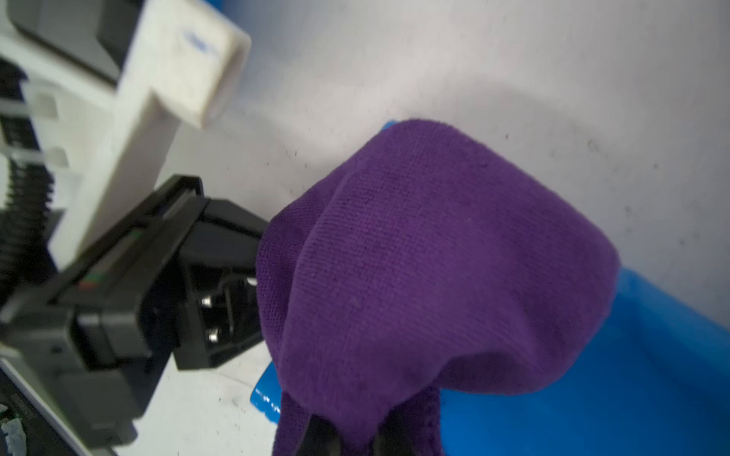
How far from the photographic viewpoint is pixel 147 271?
0.08m

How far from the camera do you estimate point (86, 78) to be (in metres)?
0.07

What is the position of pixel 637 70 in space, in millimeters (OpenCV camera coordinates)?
(130, -68, 118)

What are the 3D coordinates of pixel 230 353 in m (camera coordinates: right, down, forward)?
(-0.062, 0.057, 0.124)

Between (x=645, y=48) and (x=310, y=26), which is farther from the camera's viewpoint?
(x=310, y=26)

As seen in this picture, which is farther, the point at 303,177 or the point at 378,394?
the point at 303,177

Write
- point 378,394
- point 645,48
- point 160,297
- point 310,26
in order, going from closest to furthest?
point 378,394, point 160,297, point 645,48, point 310,26

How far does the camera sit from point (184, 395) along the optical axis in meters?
0.19

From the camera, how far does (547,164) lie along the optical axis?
12.7cm

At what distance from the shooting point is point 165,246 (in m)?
0.09

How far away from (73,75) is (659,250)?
22.5 cm

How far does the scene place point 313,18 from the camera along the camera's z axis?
0.16m

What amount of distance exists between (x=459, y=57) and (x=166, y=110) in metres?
0.14

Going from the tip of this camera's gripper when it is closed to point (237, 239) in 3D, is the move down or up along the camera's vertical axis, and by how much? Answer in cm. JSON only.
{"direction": "up", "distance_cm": 4.6}

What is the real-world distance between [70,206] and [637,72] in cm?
23.4

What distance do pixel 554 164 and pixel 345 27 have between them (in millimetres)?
136

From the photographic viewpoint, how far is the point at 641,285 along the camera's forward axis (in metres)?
0.12

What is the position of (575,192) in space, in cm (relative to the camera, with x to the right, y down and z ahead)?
(10.6, -1.6, 12.4)

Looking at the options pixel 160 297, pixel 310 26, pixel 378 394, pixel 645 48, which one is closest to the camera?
pixel 378 394

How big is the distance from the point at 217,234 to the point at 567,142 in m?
0.17

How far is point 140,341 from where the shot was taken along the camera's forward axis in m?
0.08

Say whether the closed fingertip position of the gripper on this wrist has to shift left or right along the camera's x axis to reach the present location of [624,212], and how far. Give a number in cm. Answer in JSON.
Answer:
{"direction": "right", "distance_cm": 12.0}

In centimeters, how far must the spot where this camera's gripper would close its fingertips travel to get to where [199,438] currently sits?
17.5

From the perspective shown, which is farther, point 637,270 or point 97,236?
point 637,270

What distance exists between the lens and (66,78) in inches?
2.74

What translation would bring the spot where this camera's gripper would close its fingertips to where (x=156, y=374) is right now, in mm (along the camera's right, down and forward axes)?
(-84, 3, 6)

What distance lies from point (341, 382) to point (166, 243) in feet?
0.26
